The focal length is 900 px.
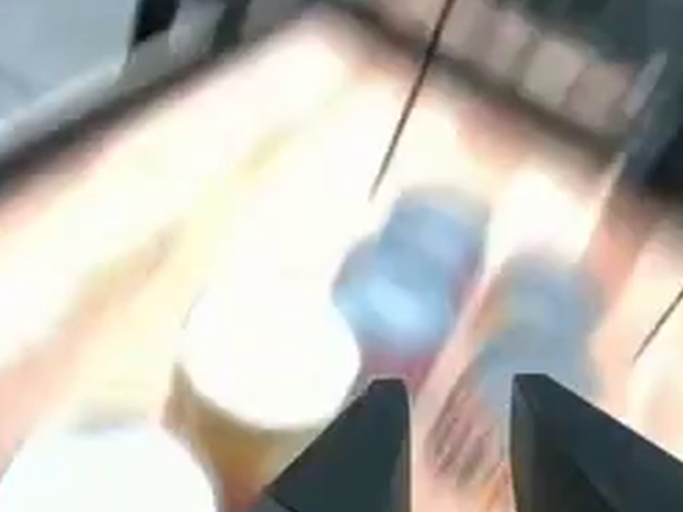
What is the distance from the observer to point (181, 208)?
0.614m

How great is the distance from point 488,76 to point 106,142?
40.9 centimetres

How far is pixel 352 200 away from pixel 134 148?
0.535ft

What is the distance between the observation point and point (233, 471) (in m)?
0.324

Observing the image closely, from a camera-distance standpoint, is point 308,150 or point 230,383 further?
point 308,150

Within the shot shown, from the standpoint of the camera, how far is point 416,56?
87.7 centimetres

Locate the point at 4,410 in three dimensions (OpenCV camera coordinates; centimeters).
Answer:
(-17.0, 7.8, 45.8)

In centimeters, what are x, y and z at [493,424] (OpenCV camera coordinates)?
(7.2, 8.0, 42.1)

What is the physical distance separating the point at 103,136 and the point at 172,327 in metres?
0.181

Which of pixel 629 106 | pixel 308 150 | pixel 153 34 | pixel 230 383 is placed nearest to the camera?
pixel 230 383

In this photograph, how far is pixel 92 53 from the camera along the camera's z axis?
7.535ft

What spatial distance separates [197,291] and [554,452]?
0.488m

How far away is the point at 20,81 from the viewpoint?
2.118 m

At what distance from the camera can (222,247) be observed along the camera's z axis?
59.7 cm

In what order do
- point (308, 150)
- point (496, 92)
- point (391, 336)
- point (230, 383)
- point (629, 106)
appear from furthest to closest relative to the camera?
point (629, 106), point (496, 92), point (308, 150), point (391, 336), point (230, 383)

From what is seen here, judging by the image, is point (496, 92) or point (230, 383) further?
point (496, 92)

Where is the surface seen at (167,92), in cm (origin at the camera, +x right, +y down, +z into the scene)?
(-13.4, -12.6, 69.7)

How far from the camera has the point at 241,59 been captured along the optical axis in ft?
2.558

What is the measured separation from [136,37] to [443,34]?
0.326 m

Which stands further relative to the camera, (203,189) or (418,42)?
(418,42)

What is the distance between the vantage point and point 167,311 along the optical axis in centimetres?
54.0

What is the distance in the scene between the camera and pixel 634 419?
587mm

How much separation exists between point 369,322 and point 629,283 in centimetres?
33.6
